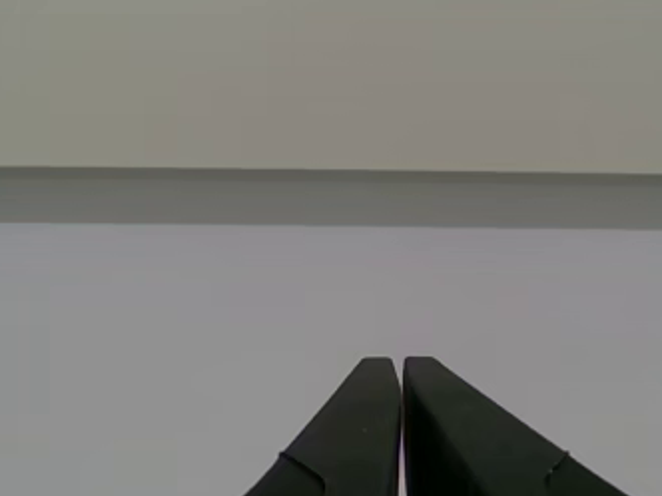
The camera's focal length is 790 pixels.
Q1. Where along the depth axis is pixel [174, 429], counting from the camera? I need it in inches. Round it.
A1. 23 in, roughly.

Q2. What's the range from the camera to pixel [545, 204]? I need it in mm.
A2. Approximately 535 mm.

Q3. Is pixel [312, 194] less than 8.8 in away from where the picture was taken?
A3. no

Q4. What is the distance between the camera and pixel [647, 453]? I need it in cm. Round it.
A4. It's roughly 60 cm from the lens.

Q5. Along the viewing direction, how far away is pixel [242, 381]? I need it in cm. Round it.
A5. I'd say 56 cm.

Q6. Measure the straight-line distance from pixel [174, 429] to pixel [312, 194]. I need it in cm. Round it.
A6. It comes to 20 cm.

